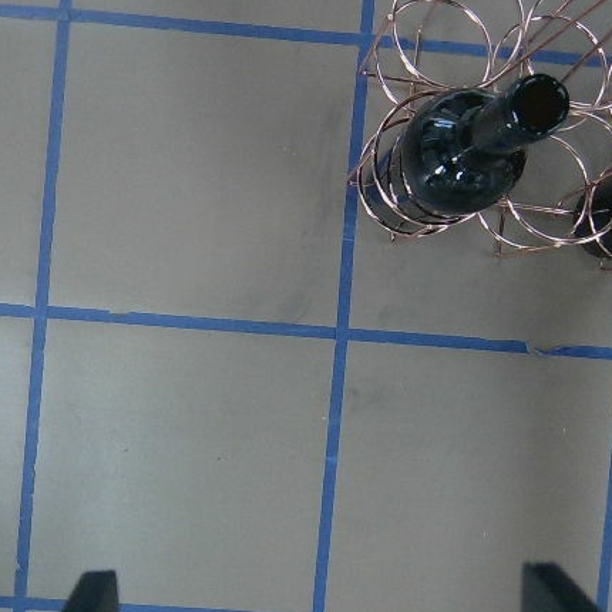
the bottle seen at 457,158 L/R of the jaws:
right
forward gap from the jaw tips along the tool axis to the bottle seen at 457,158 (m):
0.21
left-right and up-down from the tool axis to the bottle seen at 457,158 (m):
0.09 right, then 0.14 up
